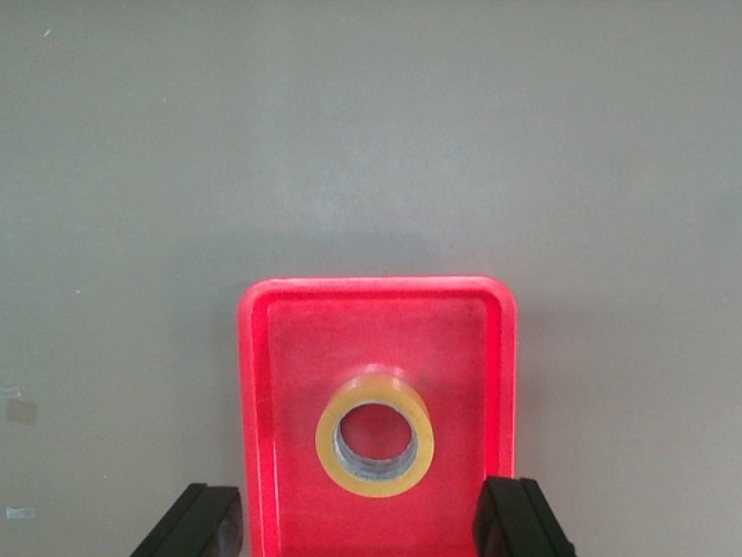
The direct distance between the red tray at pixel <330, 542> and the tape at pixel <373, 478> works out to 11.0 cm.
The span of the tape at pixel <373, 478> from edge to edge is 11.0 cm.
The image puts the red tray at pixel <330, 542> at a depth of 57.1 cm.
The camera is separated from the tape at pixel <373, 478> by 51.8 cm.
